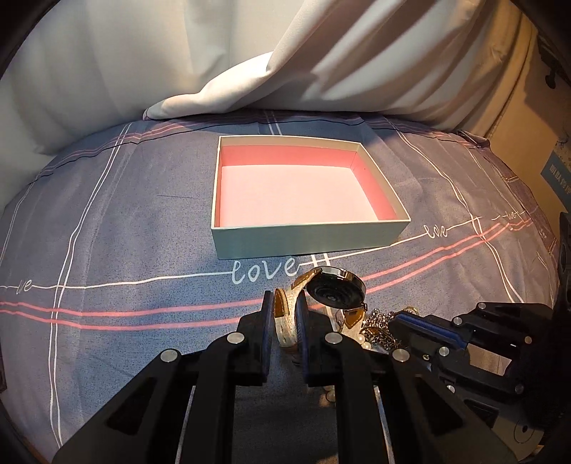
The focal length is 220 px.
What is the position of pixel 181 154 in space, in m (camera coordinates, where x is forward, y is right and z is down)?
(0.287, -0.158, -0.130)

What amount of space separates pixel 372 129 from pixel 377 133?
0.028 meters

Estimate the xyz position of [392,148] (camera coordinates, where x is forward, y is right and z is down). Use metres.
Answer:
(0.369, 0.212, -0.182)

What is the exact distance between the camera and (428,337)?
0.362ft

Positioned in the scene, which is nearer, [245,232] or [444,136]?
[245,232]

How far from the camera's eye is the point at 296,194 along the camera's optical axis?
266 millimetres

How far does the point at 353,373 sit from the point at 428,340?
9.0 centimetres

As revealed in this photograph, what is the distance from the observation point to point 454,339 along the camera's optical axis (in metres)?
0.095

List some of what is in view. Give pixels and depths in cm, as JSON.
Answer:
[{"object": "grey-blue bedspread", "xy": [125, 250], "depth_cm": 18.9}, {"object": "gold-banded wristwatch", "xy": [335, 291], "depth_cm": 13.5}]

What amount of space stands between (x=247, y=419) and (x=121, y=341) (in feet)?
0.406

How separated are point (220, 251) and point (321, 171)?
0.189m

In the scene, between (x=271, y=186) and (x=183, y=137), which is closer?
(x=271, y=186)

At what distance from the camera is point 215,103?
0.277m

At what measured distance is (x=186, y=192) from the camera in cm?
24.4

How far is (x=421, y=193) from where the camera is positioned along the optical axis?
11.40 inches

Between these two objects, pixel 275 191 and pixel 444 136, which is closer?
pixel 275 191

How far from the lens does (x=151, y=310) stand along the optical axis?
0.524 ft

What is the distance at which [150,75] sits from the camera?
0.835 feet
